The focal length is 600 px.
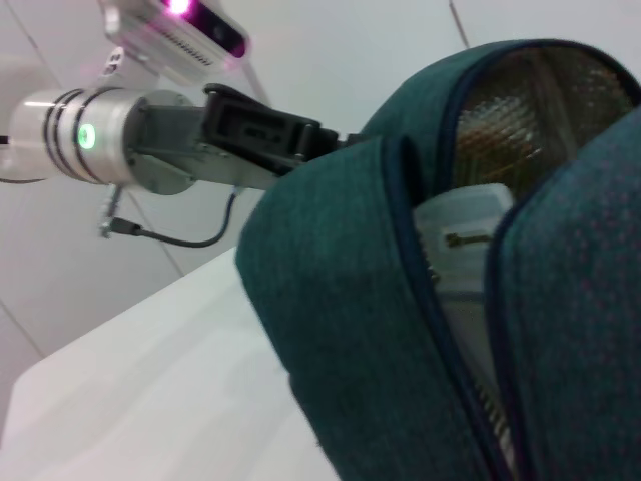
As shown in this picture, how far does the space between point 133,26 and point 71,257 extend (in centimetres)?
113.6

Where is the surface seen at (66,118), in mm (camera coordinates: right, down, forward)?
(-143, -68, 336)

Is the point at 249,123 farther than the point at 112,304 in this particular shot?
No

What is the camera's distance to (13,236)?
1.318 meters

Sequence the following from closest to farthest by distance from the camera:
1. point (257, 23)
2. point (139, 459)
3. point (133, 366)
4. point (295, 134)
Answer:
point (295, 134), point (139, 459), point (133, 366), point (257, 23)

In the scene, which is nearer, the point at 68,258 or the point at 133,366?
the point at 133,366

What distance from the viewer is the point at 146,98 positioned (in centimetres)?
31.3

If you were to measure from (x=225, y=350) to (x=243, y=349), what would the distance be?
2.0cm

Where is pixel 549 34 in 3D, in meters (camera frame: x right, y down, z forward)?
(0.189, -0.177, 0.522)

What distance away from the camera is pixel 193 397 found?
16.94 inches

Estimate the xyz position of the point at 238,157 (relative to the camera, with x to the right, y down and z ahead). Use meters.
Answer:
(-0.038, -0.036, 0.259)

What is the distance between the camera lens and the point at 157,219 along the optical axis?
137.1 centimetres

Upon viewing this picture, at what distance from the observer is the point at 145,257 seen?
1.393 m

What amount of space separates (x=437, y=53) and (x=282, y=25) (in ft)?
1.346

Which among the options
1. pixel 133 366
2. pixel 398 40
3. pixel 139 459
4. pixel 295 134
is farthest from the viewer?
pixel 398 40

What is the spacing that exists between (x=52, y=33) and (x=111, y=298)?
59.0 cm

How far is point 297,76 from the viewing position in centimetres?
106.0

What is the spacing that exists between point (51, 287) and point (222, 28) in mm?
1182

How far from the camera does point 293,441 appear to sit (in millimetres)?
343

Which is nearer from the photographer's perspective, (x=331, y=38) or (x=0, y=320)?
(x=331, y=38)

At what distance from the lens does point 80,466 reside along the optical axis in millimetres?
412

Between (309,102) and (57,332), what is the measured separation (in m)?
0.792

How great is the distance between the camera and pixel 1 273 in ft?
4.347
